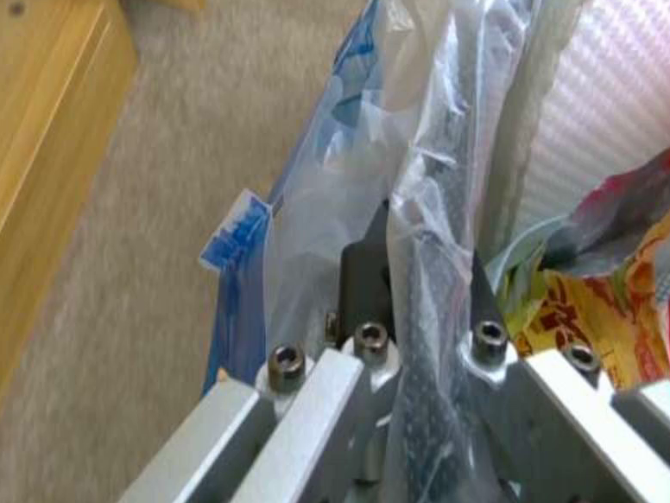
How far away from the viewer does point column 72, row 85 sit? Reply in plain English.
Answer: Roughly 419 mm from the viewpoint.
How far into the scene is point column 407, row 92, counting from the camera? Reply in plain English.
Answer: I'd say 143 mm.
Estimate the camera's range to point column 331, row 35. Reply in plain English.
Answer: About 576 mm.
Which is more close to camera, point column 68, row 124 or point column 225, row 21? Reply in plain English.
Answer: Point column 68, row 124 is nearer.
How far is point column 181, row 283 away from point column 68, row 124? Reply in plain English.
Answer: It comes to 157 mm.
Could you work out the distance between point column 72, row 85 and point column 90, row 380? Reply in plain English.
Answer: Straight line: 215 mm.
